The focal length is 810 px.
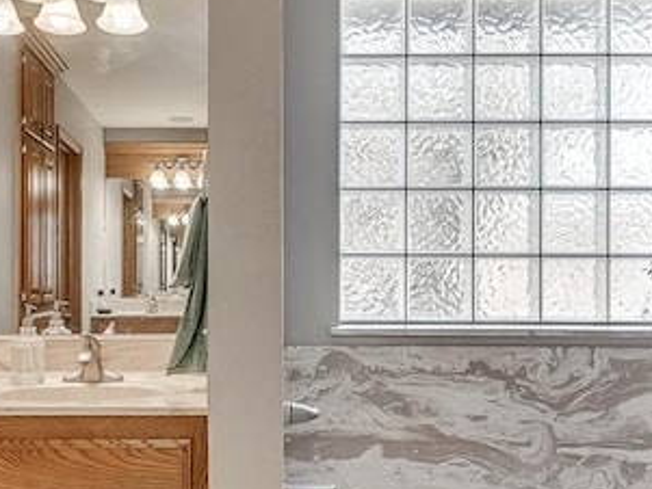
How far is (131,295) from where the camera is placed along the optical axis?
232 cm

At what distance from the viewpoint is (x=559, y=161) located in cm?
253

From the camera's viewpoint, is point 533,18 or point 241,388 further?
point 533,18

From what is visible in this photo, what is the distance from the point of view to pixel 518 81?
8.26 ft

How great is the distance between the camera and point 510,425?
2346mm

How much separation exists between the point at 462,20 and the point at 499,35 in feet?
0.39

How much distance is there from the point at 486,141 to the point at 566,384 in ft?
2.41

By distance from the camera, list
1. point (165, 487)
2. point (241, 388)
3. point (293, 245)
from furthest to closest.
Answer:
point (293, 245), point (165, 487), point (241, 388)

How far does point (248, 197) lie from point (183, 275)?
2.74 ft

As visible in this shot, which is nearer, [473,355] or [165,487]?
[165,487]

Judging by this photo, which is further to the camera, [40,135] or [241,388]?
[40,135]

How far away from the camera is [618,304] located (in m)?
2.53

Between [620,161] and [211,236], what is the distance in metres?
1.65

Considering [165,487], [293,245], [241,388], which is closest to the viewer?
[241,388]

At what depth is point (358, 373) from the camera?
7.57ft

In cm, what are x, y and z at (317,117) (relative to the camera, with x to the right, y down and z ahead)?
(-3, -36, 230)

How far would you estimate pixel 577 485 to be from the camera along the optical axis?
237 centimetres

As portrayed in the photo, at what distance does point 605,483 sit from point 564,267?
2.04 ft

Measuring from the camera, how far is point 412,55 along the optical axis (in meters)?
2.49

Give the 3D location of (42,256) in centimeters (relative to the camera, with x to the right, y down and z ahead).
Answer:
(-85, 4, 232)

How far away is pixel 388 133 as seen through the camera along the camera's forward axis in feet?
8.11

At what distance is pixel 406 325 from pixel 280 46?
1269mm

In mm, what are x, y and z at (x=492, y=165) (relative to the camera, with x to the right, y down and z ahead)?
(483, -232, 2498)
